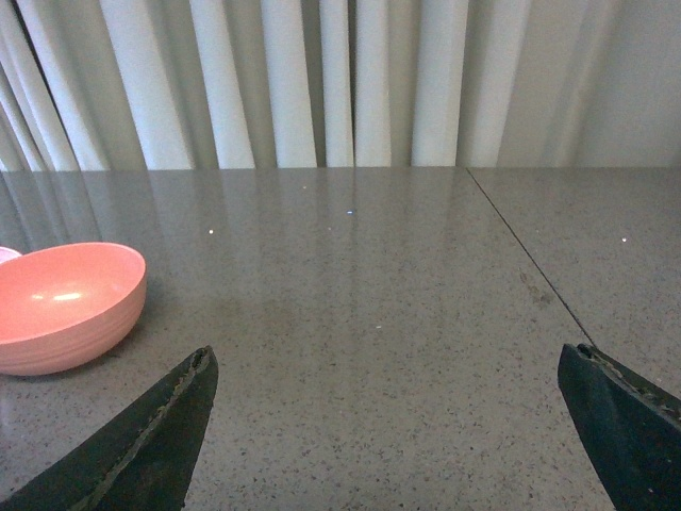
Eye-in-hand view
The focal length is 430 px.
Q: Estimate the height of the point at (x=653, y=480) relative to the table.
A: Its height is 158 millimeters.
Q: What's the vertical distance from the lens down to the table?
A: The camera is at 231 millimeters.
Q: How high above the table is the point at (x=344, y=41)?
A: Its height is 191 millimeters.
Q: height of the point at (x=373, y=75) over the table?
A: Its height is 144 millimeters.
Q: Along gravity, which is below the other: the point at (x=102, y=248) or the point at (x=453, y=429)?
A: The point at (x=453, y=429) is lower.
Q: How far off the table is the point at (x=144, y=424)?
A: Its height is 169 millimeters.
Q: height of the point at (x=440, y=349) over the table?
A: It's 0 millimeters up.
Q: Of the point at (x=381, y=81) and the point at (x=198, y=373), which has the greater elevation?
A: The point at (x=198, y=373) is higher.
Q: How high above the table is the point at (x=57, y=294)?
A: It's 19 millimeters up.
